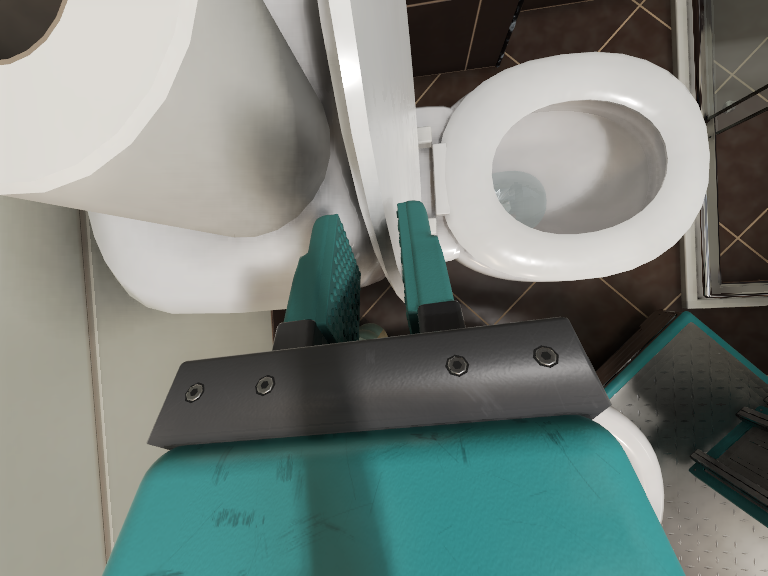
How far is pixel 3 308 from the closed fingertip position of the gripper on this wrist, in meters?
0.211

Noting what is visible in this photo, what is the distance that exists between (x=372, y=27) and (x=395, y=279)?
0.115m

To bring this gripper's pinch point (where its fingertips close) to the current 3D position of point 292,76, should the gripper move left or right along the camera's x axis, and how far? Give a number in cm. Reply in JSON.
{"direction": "left", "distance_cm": 3.1}

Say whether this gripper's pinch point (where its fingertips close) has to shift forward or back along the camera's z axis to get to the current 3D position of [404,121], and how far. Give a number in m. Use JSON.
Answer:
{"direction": "forward", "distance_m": 0.119}

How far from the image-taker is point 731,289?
77.3 cm

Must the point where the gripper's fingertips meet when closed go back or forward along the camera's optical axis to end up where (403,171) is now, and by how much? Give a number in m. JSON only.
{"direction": "forward", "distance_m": 0.088}

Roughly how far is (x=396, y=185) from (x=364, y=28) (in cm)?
7.6

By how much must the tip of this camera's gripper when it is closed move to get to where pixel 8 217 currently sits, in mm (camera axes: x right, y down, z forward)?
(-208, -20, 36)

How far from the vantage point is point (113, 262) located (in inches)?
7.05

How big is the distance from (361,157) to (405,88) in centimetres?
21.9

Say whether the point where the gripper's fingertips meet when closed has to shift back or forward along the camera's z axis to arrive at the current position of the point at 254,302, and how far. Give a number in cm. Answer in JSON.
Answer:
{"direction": "forward", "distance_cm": 4.8}

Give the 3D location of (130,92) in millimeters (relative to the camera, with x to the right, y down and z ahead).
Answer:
(-56, -43, 65)

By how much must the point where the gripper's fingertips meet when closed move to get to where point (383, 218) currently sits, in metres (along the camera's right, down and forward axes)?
(0.003, -0.011, 0.000)

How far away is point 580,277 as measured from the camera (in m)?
0.466

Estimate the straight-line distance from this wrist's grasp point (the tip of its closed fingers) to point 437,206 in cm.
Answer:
38.2

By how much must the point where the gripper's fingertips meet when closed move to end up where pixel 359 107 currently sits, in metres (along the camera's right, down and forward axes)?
(-0.005, -0.042, -0.028)

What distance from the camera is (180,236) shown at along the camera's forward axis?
0.169m

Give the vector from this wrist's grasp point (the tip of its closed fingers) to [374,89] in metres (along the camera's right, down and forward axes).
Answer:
(-0.001, -0.061, -0.010)

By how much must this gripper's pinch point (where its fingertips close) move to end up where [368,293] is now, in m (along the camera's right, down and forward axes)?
(-0.046, 0.037, 0.800)

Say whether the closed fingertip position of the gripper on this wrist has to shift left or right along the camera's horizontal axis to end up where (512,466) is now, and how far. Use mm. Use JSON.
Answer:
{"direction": "right", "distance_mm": 25}
